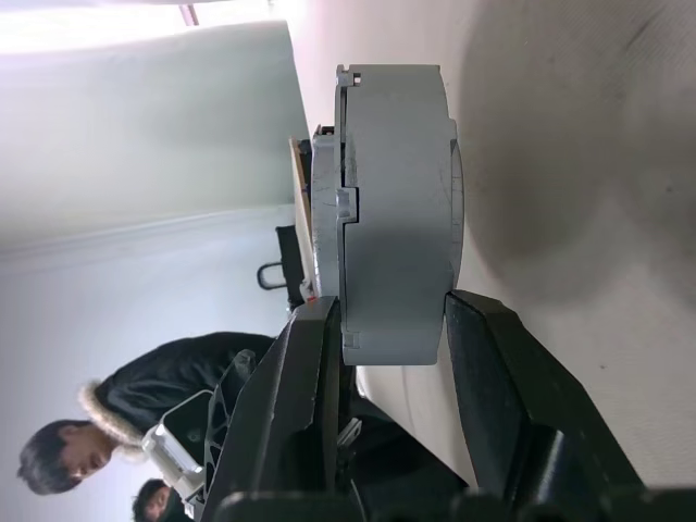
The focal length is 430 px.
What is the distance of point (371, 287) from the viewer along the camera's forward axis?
9.9 centimetres

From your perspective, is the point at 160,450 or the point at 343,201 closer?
the point at 343,201

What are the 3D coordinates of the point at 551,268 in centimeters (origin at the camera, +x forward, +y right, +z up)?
(12.0, 5.9, -0.2)

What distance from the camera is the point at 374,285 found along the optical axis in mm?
99

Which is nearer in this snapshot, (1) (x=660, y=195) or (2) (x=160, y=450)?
(1) (x=660, y=195)

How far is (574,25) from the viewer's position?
98mm

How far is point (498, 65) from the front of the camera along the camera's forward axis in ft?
0.42

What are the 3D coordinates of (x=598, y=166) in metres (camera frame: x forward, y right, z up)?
(0.099, 0.060, 0.022)

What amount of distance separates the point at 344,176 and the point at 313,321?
1.28 inches

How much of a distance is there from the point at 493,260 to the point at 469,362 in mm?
76

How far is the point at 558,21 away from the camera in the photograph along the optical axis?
0.10 m

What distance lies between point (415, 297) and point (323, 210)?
0.03 metres

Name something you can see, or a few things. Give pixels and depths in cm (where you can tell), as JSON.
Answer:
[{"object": "dark hooded jacket", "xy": [163, 381]}, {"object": "housing", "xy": [396, 207], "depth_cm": 9.3}]

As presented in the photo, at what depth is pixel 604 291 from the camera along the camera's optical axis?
4.07 inches

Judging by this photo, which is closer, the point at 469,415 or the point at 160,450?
the point at 469,415

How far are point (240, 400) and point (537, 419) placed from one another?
0.04 meters

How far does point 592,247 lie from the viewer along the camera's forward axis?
4.12 inches

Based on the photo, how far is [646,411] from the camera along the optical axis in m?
0.10
